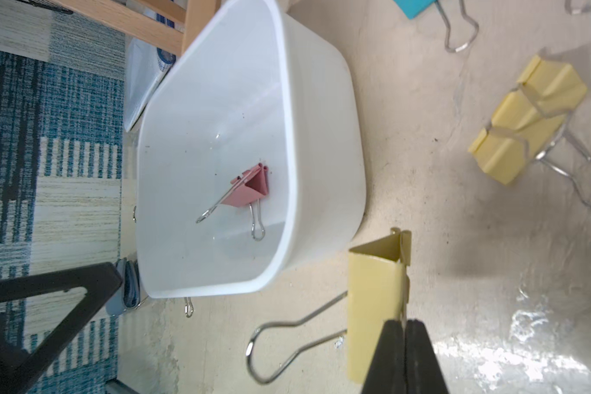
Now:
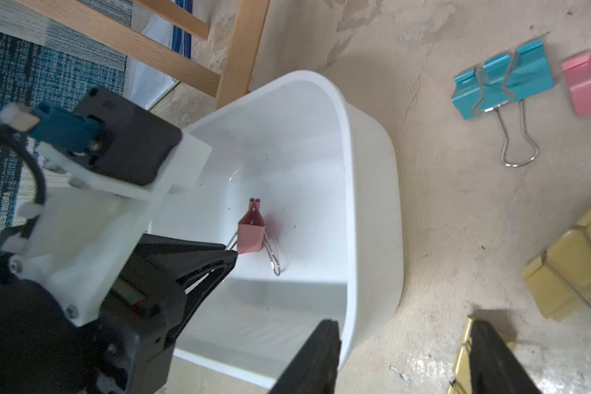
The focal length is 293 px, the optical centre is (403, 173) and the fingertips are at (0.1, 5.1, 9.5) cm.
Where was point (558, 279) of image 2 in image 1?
[503, 144]
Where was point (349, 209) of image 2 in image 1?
[286, 106]
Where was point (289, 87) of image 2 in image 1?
[235, 10]
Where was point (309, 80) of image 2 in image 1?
out of view
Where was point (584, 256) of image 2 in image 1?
[525, 114]
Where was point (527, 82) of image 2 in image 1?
out of view
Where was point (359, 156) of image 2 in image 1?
[298, 53]
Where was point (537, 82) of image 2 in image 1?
out of view
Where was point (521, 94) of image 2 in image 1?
out of view
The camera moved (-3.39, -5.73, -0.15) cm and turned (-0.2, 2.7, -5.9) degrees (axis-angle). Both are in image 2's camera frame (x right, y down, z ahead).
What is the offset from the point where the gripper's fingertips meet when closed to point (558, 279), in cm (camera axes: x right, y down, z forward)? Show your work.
Match in image 1: (503, 144)
Lens distortion: small
Without the rotation = (503, 144) rotated by (0.2, -2.7, 5.9) degrees = (490, 153)
Parallax in y = 153 − 279 = -126 px
Pixels from centre = 153 − 173 = -20 px
Depth = (focal length × move down − pixels from centre × move ahead) ÷ parallax = (293 × (-5.73) − (-20) × (-0.15)) ÷ (-126) = (-1678.89 − 3) ÷ (-126) = -1681.89 ÷ (-126) = 13.3 cm
Right of the camera ≈ 7.1 cm
Down from the camera ≈ 4.5 cm
Offset = (right, down, depth) − fingertips = (7.1, 4.5, 13.3) − (0.1, 5.1, 9.5) = (7.0, -0.6, 3.8) cm
If I closed now, would that point be between the fingertips? no
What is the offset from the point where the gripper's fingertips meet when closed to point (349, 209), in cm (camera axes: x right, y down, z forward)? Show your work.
Match in image 1: (286, 106)
Lens distortion: small
Without the rotation = (286, 106) rotated by (0.2, -2.7, 5.9) degrees = (277, 91)
Parallax in y = 91 − 209 = -118 px
Pixels from centre = 91 − 173 = -82 px
Depth = (focal length × move down − pixels from centre × move ahead) ÷ parallax = (293 × (-5.73) − (-82) × (-0.15)) ÷ (-118) = (-1678.89 − 12.3) ÷ (-118) = -1691.19 ÷ (-118) = 14.3 cm
Right of the camera ≈ -2.6 cm
Down from the camera ≈ 1.6 cm
Offset = (right, down, depth) − fingertips = (-2.6, 1.6, 14.3) − (0.1, 5.1, 9.5) = (-2.7, -3.5, 4.8) cm
If I closed now, would that point be between the fingertips? no
